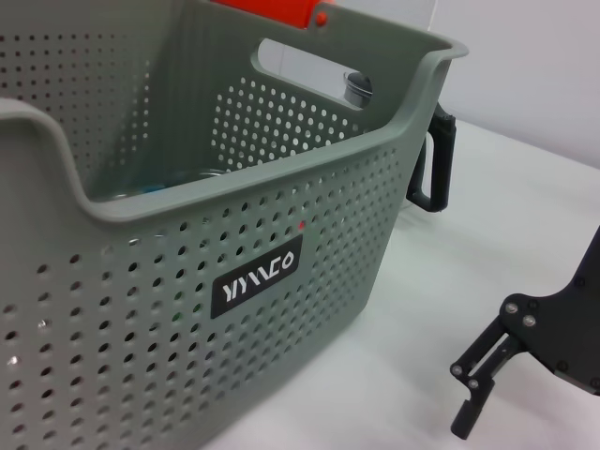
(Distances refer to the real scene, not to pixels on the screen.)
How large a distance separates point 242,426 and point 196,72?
11.50 inches

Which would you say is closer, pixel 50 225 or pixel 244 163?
pixel 50 225

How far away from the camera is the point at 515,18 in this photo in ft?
2.73

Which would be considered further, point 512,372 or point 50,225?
point 512,372

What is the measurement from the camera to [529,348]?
272mm

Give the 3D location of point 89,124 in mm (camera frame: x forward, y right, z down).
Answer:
(441, -157, -80)

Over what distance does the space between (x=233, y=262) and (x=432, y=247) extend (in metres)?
0.32

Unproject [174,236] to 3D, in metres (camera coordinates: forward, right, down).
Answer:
(0.201, -0.042, 0.003)

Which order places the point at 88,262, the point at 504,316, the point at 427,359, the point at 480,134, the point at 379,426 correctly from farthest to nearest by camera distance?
the point at 480,134
the point at 427,359
the point at 379,426
the point at 504,316
the point at 88,262

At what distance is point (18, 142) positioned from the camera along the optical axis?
141 millimetres

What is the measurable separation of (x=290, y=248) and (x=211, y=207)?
6.6cm

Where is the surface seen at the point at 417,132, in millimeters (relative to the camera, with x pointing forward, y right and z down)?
(329, 71, -55)

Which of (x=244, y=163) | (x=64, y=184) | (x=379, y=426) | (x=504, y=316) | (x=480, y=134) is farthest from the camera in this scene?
(x=480, y=134)

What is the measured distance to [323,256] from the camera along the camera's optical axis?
0.974 ft

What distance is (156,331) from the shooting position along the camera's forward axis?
218mm

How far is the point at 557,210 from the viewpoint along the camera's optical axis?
2.119ft

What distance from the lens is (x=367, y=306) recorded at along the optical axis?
0.42 meters

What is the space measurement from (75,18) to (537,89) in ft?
2.24

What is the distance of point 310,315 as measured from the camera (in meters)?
0.32

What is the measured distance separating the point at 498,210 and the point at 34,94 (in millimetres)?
461

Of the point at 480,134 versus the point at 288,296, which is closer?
the point at 288,296

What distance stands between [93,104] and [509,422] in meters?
0.36

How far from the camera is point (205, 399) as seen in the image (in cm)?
26.5
